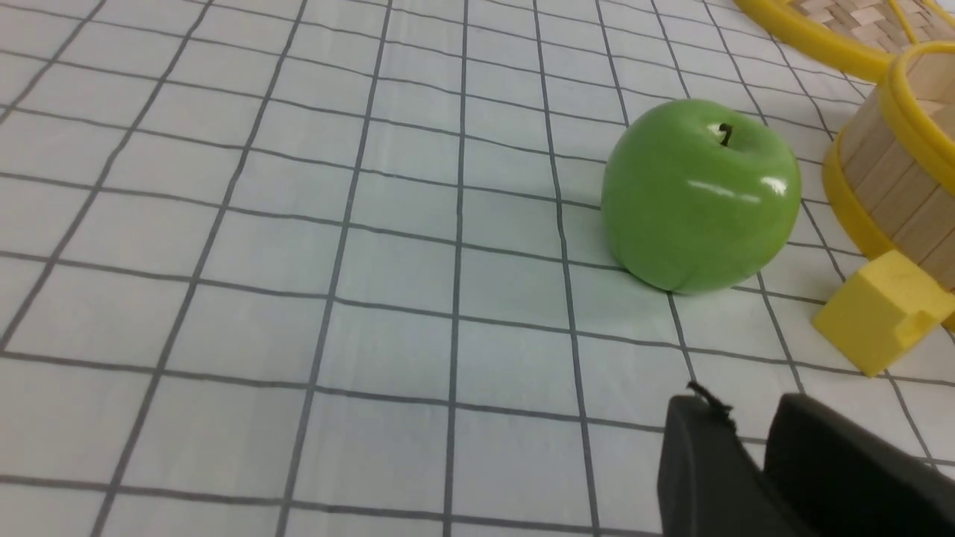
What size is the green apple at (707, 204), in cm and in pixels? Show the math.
Actual size ≈ 7.7 cm
Opposite edges: (607, 162), (787, 237)
Size in pixels = sqrt((787 - 607)^2 + (237 - 162)^2) = 195 px
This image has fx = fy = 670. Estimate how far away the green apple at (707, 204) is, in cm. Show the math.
Distance = focal length * actual size / size in pixels = 670 * 7.7 / 195 = 26.5 cm
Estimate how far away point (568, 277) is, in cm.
29.0
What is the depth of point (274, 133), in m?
0.311
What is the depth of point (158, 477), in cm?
19.6
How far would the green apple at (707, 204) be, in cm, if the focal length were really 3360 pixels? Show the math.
Distance = focal length * actual size / size in pixels = 3360 * 7.7 / 195 = 132.7 cm
